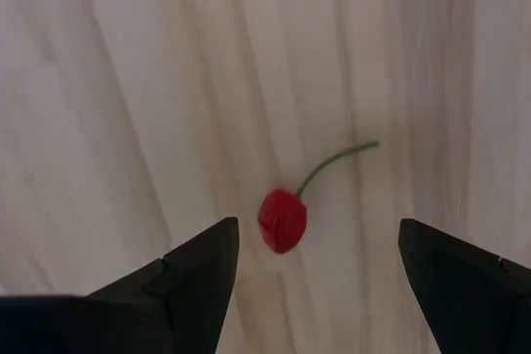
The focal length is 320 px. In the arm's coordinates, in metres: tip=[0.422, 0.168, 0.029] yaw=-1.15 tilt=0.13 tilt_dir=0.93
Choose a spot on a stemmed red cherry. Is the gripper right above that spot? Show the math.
Stemmed red cherry: at (284, 218)
Where the gripper would land: (319, 203)
Gap right in the image ≈ -0.015 m
Gap up in the image ≈ -0.002 m
Image right, in the arm's axes = (cos(yaw), sin(yaw)) = (cos(-1.15), sin(-1.15)) = (0.408, -0.913)
Image up, in the arm's axes = (-sin(yaw), cos(yaw)) = (0.913, 0.408)
Move = gap right × image right + gap up × image up = -0.015 × (0.408, -0.913) + (-0.002) × (0.913, 0.408) = (-0.008, 0.013) m
New position = tip + move = (0.422, 0.168) + (-0.008, 0.013) = (0.414, 0.181) m
Length of the move = √((-0.008)² + 0.013²) = 0.015 m
Lined up (within 0.02 m)? 0.015 < 0.02, so yes
